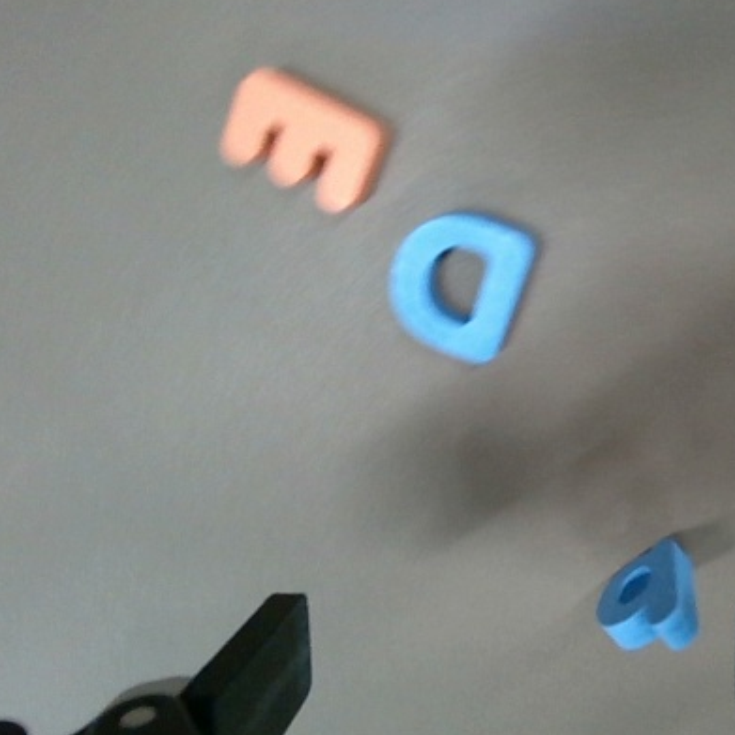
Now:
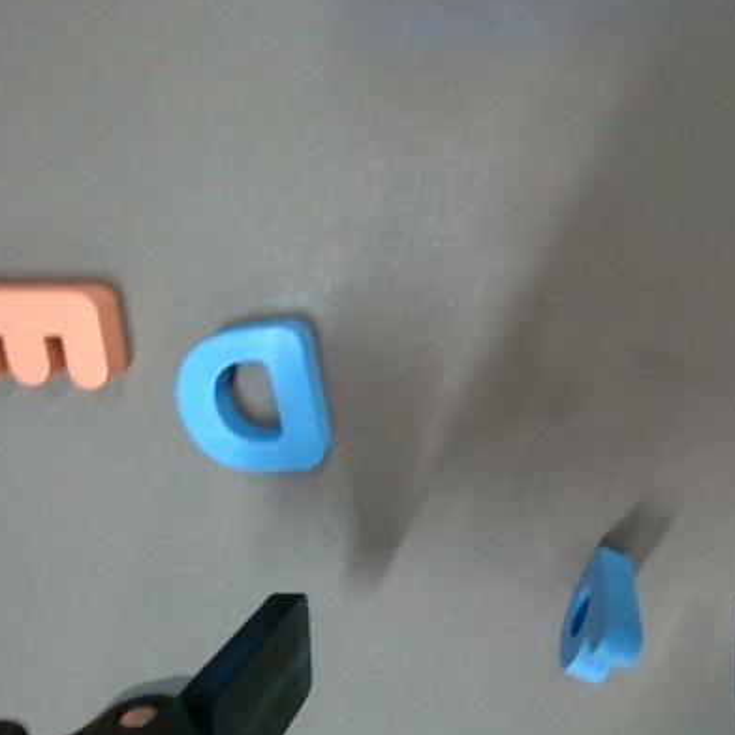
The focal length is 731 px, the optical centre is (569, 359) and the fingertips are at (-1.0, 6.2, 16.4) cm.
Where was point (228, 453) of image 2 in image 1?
[411, 319]
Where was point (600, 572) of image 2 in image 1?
[669, 558]
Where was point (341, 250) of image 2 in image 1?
[586, 193]
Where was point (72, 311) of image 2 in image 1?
[352, 136]
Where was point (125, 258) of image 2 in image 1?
[410, 109]
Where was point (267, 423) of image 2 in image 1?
[459, 310]
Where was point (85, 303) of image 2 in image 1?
[366, 135]
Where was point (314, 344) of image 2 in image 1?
[531, 264]
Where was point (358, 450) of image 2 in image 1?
[513, 371]
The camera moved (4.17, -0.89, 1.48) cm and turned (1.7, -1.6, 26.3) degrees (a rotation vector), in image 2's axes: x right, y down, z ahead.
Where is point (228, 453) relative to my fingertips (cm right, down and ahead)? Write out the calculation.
In image 1: (411, 319)
Lens distortion: small
With the camera's turn undone = (411, 319) rotated by (-1.7, 1.6, -26.3) degrees = (435, 409)
Shift in x = 435 − 228 = 207 px
Pixels from centre = 435 − 569 = -134 px
Depth = (focal length × move right − pixels from centre × move ahead) / shift = (731 × 4.17 − (-134) × 1.48) / 207 = (3048.27 − (-198.32)) / 207 = 3246.59 / 207 = 15.7 cm
Right of the camera = (x − centre x) × depth / focal length = (228 − 569) × 15.7 / 731 = -7.3 cm
Down from the camera = (y − centre y) × depth / focal length = (453 − 359) × 15.7 / 731 = 2.0 cm
From the fingertips = (right, down, depth) − fingertips = (-7.3, 2.0, 15.7) − (-1.0, 6.2, 16.4) = (-6.3, -4.2, -0.7) cm
Between the fingers? no
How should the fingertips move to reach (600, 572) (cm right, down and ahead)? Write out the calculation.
In image 1: (669, 558)
Lens distortion: small
With the camera's turn undone = (669, 558) rotated by (-1.7, 1.6, -26.3) degrees = (774, 511)
Shift in x = 774 − 600 = 174 px
Pixels from centre = 774 − 569 = 205 px
Depth = (focal length × move right − pixels from centre × move ahead) / shift = (731 × 4.17 − 205 × 1.48) / 174 = (3048.27 − 303.4) / 174 = 2744.87 / 174 = 15.8 cm
Right of the camera = (x − centre x) × depth / focal length = (600 − 569) × 15.8 / 731 = 0.7 cm
Down from the camera = (y − centre y) × depth / focal length = (572 − 359) × 15.8 / 731 = 4.6 cm
From the fingertips = (right, down, depth) − fingertips = (0.7, 4.6, 15.8) − (-1.0, 6.2, 16.4) = (1.7, -1.6, -0.6) cm
Between the fingers? maybe
